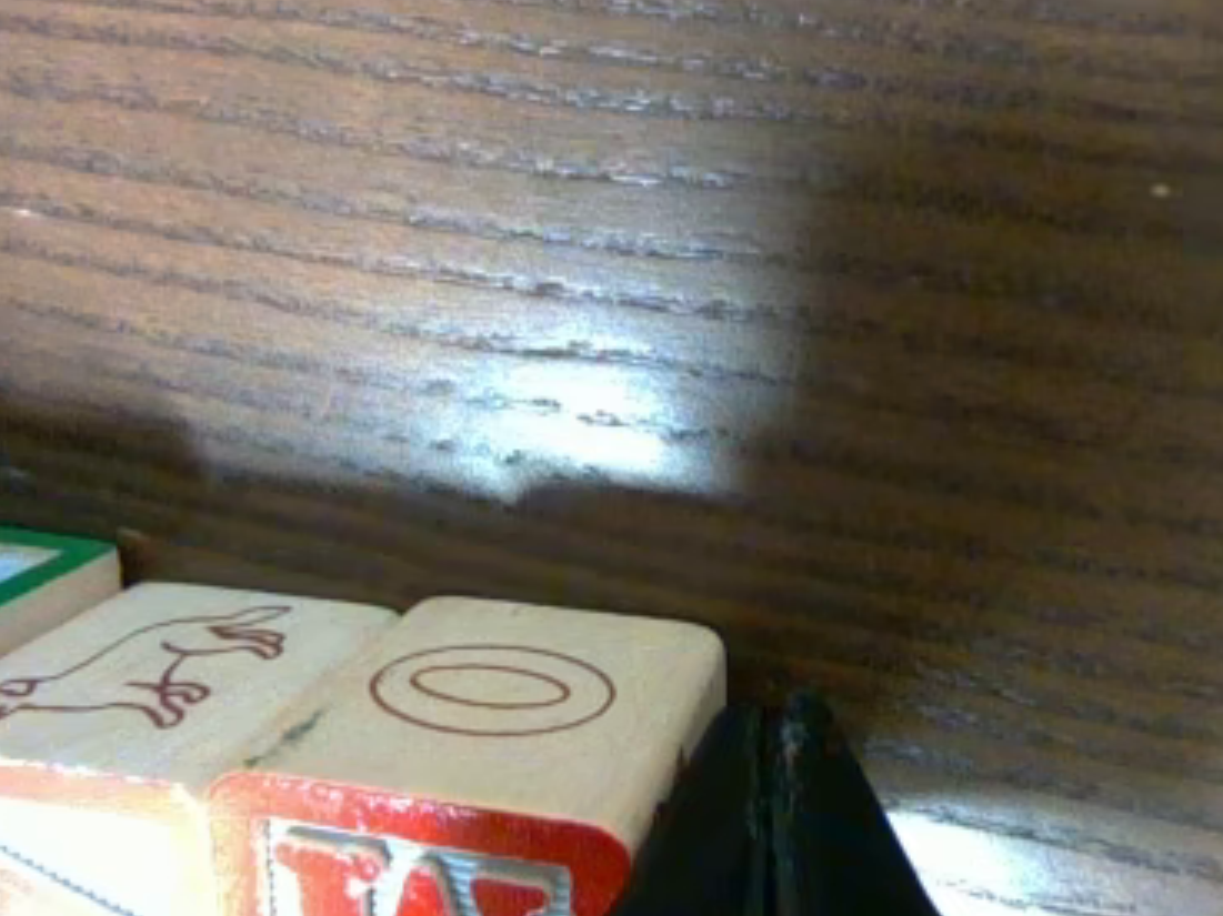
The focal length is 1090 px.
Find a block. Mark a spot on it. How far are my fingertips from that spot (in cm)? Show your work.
Where the fingertips would meet: at (744, 792), depth: about 9.5 cm
Block: at (441, 797), depth: about 7.5 cm
Forward = object depth - fingertip depth = 7.5 - 9.5 = -2.0 cm
Right of the fingertips: about -2.1 cm
Down from the fingertips: about -0.7 cm
Distance = sqrt(forward^2 + right^2 + down^2) = sqrt((-2.0)^2 + (-2.1)^2 + (-0.7)^2) = 3.0 cm
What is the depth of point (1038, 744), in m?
0.09
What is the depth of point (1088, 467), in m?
0.09
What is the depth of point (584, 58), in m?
0.09
